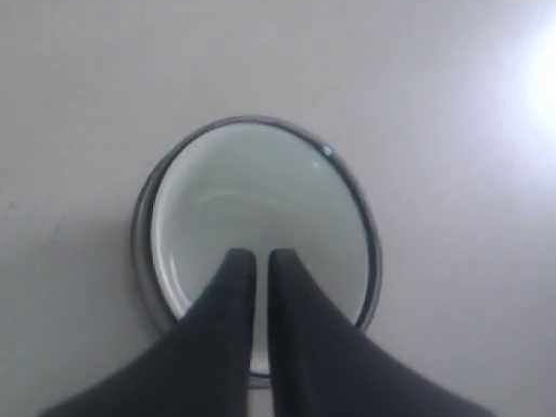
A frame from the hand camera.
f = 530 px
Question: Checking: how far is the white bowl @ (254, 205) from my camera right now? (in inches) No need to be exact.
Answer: Its depth is about 14 in.

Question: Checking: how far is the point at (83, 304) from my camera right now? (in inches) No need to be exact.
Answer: Its depth is about 12 in.

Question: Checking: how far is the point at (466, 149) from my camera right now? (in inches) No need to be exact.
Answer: Its depth is about 19 in.

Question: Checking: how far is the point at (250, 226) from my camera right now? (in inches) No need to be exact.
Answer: Its depth is about 14 in.

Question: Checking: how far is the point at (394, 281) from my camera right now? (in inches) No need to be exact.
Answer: Its depth is about 16 in.

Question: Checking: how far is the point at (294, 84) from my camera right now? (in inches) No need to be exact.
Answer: Its depth is about 17 in.

